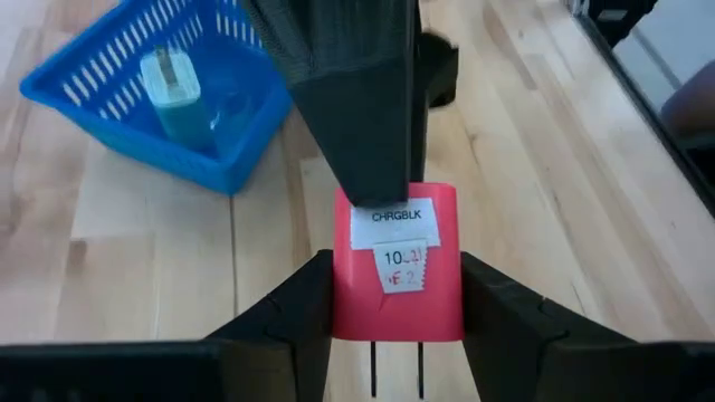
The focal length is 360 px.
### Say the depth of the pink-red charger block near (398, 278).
roughly 82mm

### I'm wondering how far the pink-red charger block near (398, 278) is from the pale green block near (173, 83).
roughly 186mm

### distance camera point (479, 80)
roughly 315mm

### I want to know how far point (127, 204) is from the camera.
roughly 211mm

